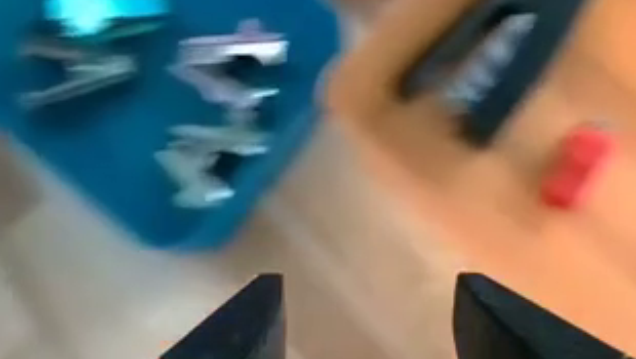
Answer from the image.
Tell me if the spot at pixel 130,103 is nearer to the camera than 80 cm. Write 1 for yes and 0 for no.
1
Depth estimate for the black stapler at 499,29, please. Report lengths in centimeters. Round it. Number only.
31
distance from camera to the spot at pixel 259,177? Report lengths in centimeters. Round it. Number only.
30
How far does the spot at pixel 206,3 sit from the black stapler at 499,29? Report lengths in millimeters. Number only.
153
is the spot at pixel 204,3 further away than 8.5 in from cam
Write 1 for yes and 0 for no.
1
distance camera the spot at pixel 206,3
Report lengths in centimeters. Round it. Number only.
36
